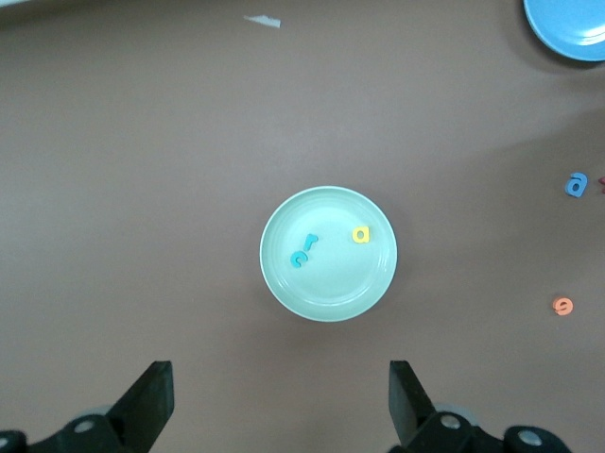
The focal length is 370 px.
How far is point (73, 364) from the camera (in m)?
0.580
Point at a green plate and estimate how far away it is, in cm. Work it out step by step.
Location: (328, 268)
Edge pixels: (260, 253), (396, 253)
Apparent size = 396 - 260 = 136 px
Real size ~ 19.5 cm
Depth = focal length * real size / apparent size = 370 * 19.5 / 136 = 53.1 cm
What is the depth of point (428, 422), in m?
0.107
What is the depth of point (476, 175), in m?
0.534
